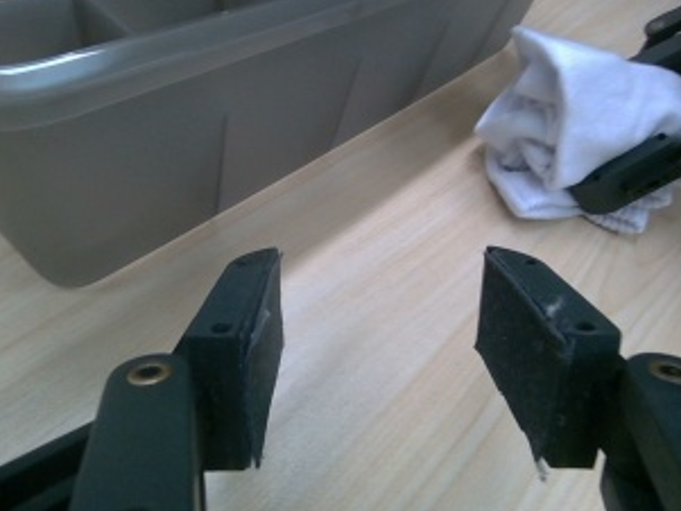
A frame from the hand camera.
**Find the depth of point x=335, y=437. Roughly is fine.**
approx. 0.14 meters

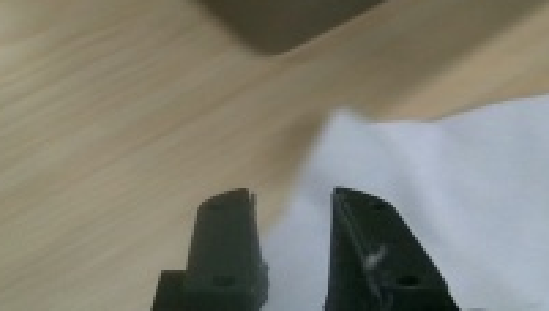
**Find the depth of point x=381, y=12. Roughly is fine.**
approx. 0.21 meters

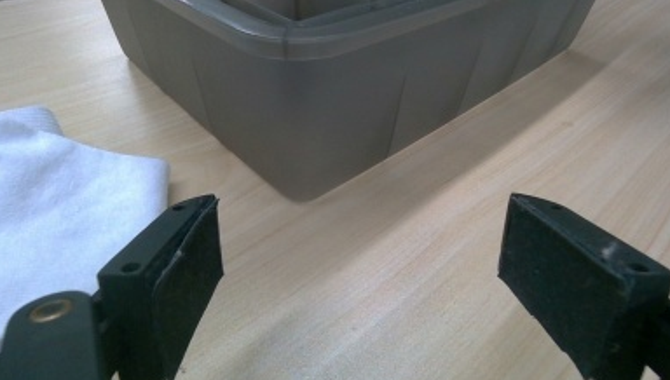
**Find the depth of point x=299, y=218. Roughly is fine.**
approx. 0.16 meters

